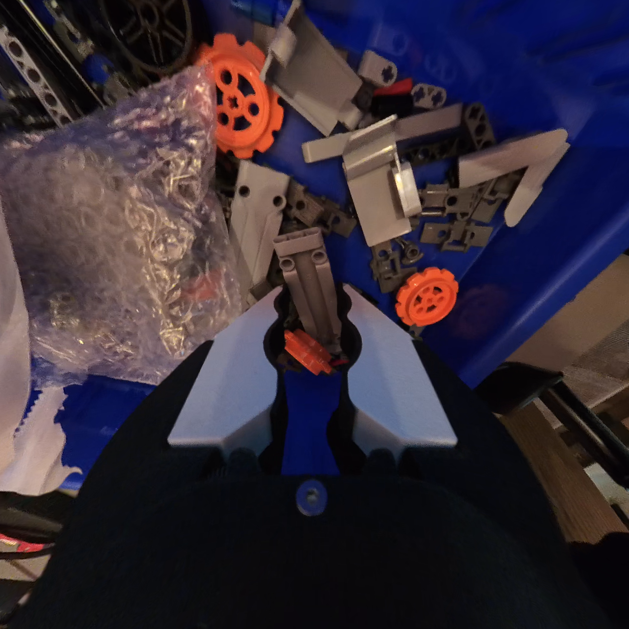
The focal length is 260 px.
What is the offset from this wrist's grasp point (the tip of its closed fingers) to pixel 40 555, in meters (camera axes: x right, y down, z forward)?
(-0.330, 0.306, 0.166)

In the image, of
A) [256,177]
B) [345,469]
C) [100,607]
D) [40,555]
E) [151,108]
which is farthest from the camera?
[40,555]

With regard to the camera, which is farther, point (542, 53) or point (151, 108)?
point (151, 108)

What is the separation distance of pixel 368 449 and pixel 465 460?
0.075 ft

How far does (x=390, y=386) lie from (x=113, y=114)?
0.13 meters

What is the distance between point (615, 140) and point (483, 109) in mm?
49

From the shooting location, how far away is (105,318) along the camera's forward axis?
0.391ft

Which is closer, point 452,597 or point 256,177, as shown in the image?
point 452,597

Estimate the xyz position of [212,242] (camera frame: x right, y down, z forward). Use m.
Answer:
(-0.044, -0.031, 0.115)

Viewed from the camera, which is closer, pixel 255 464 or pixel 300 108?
pixel 255 464

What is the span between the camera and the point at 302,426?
174 millimetres

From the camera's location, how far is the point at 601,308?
183 millimetres

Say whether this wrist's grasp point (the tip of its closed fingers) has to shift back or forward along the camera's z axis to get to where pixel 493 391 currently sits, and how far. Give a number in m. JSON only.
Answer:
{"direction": "forward", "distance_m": 0.077}

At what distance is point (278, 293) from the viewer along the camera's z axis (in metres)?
0.12

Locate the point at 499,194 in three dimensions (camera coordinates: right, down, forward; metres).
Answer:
(0.092, -0.060, 0.132)

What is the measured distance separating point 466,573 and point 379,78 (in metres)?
0.15

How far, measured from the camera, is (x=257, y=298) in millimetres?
154

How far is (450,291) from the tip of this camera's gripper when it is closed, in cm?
8.3

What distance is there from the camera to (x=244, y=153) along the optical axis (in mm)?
121

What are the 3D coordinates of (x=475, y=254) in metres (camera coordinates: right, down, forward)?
(0.097, -0.036, 0.158)

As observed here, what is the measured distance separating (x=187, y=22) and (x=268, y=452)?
0.18 m

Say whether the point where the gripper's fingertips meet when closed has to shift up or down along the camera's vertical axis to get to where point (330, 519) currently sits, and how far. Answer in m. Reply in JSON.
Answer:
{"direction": "down", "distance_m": 0.052}

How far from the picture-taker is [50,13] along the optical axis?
101mm

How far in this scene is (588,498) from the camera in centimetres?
37.4

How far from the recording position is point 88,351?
0.13 meters

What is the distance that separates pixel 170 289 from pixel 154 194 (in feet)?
0.12

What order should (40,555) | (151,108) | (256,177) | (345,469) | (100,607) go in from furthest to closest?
(40,555), (345,469), (256,177), (151,108), (100,607)
